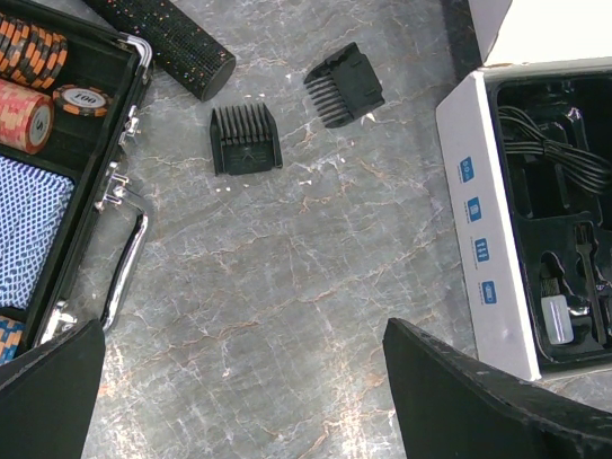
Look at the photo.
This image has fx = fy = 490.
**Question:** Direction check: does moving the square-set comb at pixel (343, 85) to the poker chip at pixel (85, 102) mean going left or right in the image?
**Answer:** left

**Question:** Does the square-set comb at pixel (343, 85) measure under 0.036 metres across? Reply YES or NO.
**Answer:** NO.

